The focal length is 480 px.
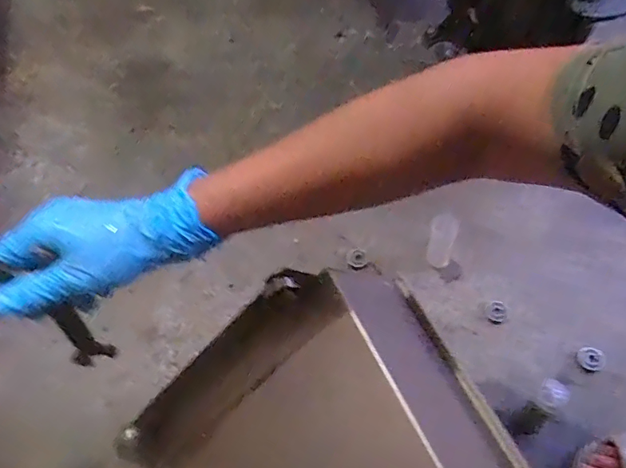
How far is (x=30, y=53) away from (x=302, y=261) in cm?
87.9

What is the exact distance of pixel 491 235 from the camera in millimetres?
733

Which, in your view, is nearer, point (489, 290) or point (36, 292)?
point (36, 292)

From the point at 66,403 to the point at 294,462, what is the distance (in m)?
0.40

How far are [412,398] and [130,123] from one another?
0.81 meters

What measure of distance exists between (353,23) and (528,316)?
68.5 cm

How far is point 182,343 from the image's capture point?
0.72m

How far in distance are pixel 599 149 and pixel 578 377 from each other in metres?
0.50

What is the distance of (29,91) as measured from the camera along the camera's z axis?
1145 mm

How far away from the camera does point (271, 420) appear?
0.47 metres

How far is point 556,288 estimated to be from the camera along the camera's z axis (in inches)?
26.75

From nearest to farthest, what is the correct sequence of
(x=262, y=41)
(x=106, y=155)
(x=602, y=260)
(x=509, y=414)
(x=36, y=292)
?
1. (x=36, y=292)
2. (x=509, y=414)
3. (x=602, y=260)
4. (x=106, y=155)
5. (x=262, y=41)

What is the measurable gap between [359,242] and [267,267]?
6.02 inches

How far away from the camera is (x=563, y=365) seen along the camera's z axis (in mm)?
621

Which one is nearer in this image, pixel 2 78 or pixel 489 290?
pixel 489 290

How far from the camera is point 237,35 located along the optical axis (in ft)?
3.55

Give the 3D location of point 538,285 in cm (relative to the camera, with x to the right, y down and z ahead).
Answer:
(33.6, 7.7, 68.6)

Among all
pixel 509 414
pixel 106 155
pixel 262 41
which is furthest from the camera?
pixel 262 41

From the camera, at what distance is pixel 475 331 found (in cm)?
66.5

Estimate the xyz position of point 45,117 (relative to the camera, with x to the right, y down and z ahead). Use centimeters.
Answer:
(-54.4, -23.6, 105.6)

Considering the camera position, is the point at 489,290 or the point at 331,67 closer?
the point at 489,290

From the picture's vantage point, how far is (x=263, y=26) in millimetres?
1101

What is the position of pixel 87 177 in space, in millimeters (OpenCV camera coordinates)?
(-389, -96, 884)
